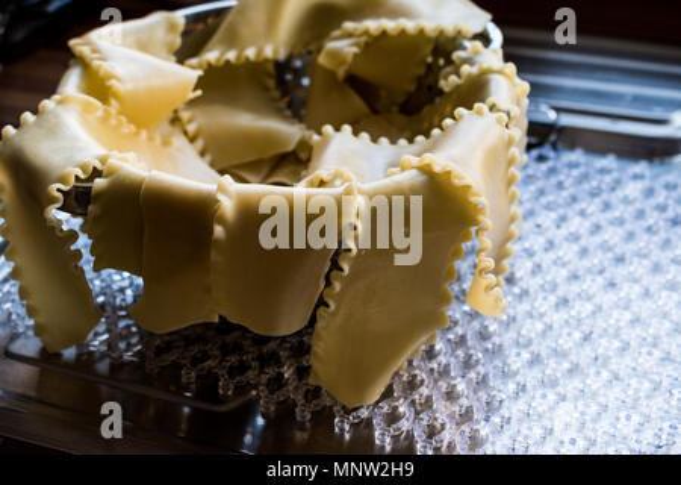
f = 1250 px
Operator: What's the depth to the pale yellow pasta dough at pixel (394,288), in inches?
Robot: 20.2 inches
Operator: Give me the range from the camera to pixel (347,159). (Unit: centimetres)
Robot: 56.5 centimetres
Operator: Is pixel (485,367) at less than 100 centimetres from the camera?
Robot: yes
